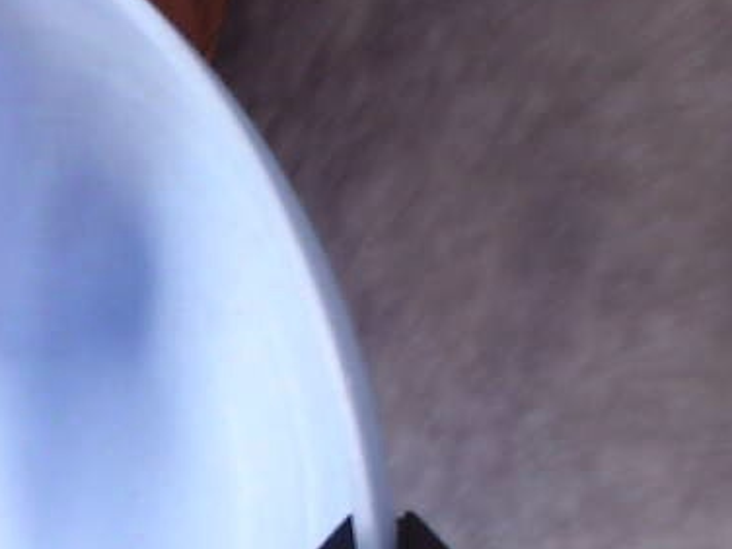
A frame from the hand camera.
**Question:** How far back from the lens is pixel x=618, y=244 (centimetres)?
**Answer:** 21.9

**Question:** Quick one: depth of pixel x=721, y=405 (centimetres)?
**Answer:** 20.0

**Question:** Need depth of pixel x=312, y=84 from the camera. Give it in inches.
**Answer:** 11.1

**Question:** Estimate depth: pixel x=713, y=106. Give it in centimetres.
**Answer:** 21.0

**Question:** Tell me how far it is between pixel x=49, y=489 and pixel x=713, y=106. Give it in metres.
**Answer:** 0.171

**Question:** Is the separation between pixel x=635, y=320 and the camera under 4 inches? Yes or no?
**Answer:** No

